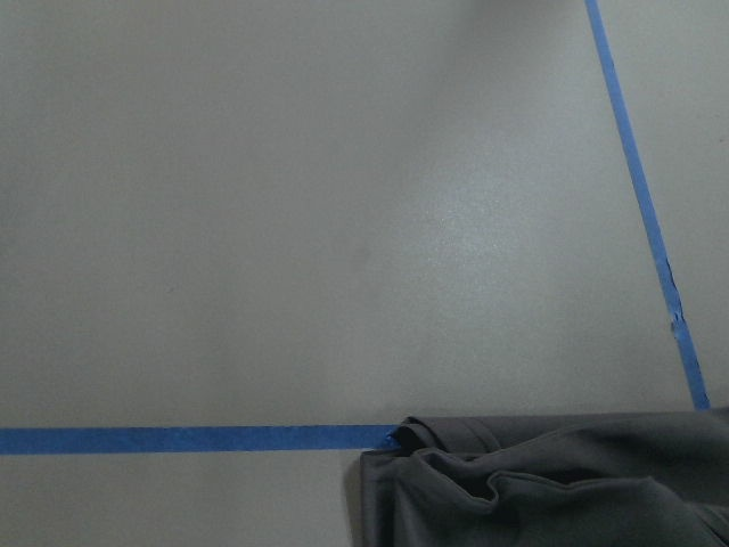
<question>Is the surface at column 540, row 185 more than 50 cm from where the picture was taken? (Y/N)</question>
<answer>N.</answer>
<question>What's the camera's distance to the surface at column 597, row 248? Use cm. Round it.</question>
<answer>30 cm.</answer>
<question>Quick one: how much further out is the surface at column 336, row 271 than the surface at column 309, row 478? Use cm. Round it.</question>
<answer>4 cm.</answer>
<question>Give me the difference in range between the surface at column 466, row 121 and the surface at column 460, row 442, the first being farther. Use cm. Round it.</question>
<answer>8 cm.</answer>
